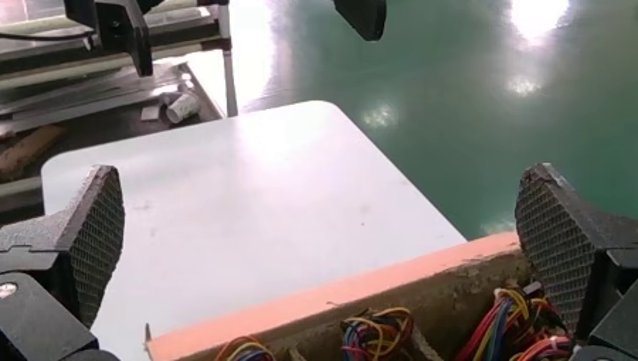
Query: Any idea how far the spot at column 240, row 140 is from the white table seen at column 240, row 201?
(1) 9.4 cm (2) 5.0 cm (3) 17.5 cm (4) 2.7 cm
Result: 3
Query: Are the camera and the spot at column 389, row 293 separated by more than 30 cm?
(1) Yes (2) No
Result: 1
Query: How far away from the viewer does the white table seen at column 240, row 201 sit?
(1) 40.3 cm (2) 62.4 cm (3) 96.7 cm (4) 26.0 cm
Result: 3
